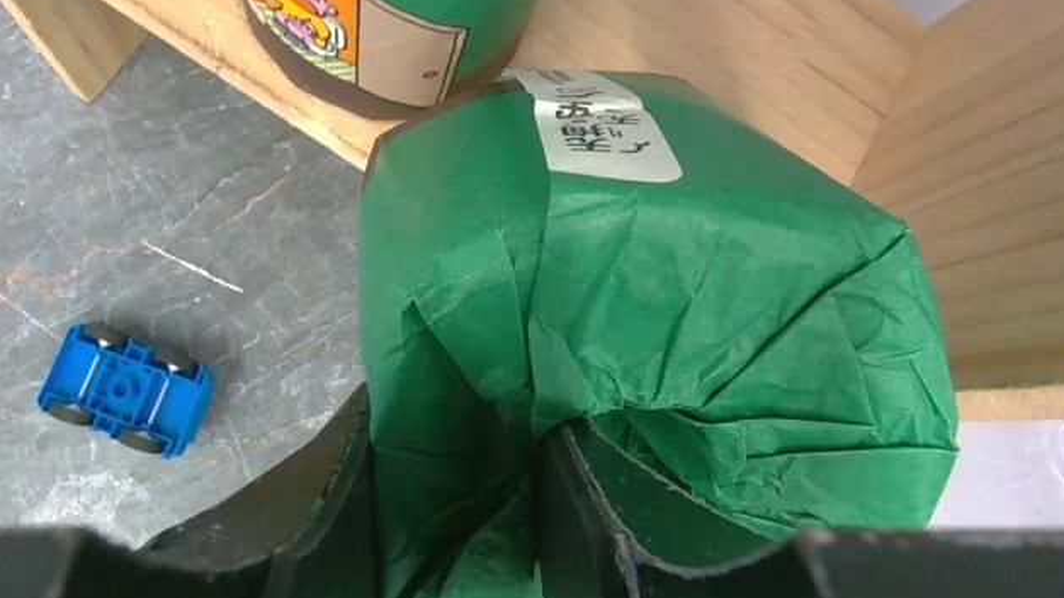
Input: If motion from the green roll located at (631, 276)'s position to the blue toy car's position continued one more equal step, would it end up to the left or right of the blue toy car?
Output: Left.
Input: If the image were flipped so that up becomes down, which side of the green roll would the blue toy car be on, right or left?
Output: Left.
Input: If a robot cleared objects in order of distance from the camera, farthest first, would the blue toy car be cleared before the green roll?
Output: Yes.
